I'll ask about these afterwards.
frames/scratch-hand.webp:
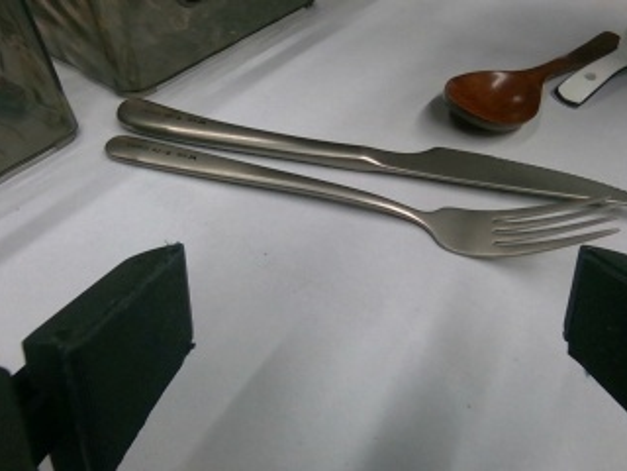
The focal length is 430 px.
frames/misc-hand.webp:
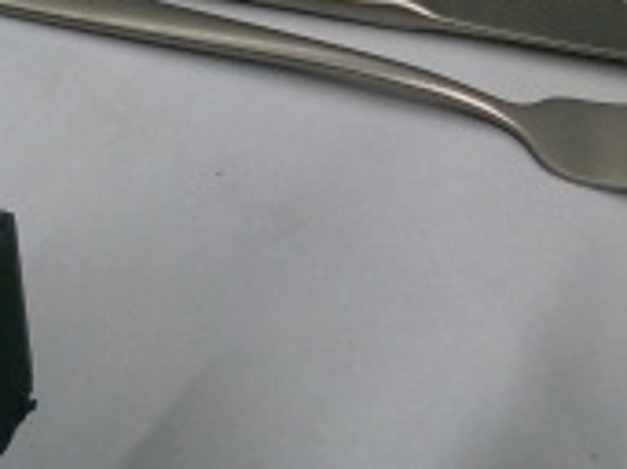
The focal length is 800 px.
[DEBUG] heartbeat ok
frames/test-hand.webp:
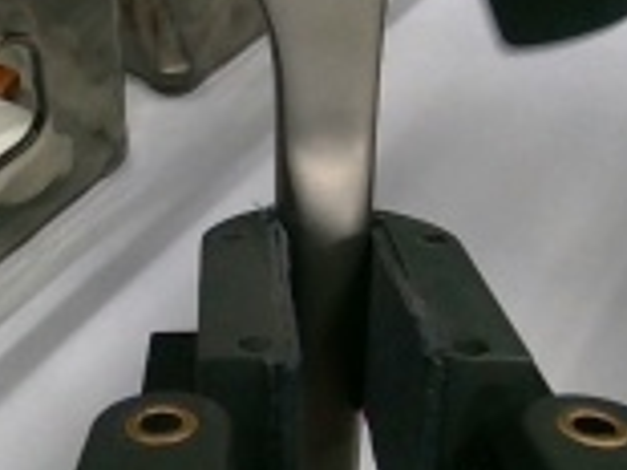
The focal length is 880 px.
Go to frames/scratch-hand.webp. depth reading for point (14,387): 6 cm
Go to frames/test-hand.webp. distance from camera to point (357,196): 10 cm
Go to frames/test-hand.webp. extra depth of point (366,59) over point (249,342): 2 cm
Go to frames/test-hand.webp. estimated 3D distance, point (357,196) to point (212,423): 4 cm
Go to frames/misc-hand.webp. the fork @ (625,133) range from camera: 16 cm
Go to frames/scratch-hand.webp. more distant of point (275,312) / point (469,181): point (469,181)
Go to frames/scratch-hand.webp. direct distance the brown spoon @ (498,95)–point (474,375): 14 cm
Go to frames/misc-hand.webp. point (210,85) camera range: 16 cm
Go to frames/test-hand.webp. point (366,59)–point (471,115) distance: 19 cm
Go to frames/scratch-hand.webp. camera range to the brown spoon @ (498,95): 21 cm
